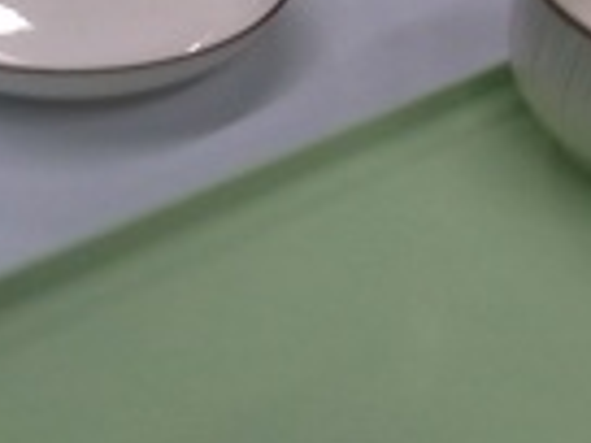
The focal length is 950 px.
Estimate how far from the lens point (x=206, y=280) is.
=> It's 276 millimetres away.
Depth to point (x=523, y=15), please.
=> The depth is 302 millimetres.
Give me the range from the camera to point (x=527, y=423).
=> The camera is 260 millimetres from point (x=527, y=423).
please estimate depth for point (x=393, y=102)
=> I'd estimate 360 millimetres.
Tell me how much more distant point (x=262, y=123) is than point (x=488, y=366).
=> 70 millimetres, approximately.
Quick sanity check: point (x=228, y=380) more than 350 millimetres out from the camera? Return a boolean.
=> false
